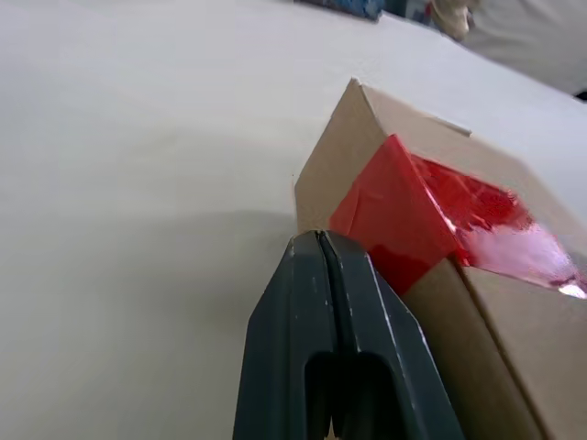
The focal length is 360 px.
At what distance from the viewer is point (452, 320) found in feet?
0.230

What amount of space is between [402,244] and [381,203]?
0.59 inches

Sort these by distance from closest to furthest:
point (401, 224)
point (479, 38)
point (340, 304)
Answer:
point (340, 304), point (401, 224), point (479, 38)

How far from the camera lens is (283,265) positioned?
0.236 feet

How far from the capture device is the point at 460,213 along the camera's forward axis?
0.292 feet

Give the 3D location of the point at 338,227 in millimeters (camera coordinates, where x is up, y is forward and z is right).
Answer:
(-2, 112, 14)

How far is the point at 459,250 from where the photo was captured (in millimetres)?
76

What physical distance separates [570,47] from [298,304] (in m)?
1.087

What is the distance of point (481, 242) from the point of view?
0.084 m

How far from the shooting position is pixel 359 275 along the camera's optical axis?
68 mm

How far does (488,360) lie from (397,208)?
0.130 feet

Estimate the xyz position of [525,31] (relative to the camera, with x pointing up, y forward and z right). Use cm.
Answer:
(45.4, 84.9, 55.4)

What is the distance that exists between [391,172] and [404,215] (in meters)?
0.014

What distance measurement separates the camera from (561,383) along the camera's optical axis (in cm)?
6.5

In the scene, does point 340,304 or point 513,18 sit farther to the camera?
point 513,18

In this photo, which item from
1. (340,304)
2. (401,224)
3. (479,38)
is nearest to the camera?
(340,304)

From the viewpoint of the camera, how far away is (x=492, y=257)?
0.269ft

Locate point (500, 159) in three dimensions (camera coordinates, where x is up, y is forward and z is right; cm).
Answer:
(2.5, 14.4, 8.3)

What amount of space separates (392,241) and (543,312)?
0.036 metres

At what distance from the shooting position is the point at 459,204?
9.2 centimetres

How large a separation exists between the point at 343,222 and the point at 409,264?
0.033 meters

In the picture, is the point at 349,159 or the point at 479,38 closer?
the point at 349,159

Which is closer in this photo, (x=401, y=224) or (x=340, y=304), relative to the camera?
(x=340, y=304)
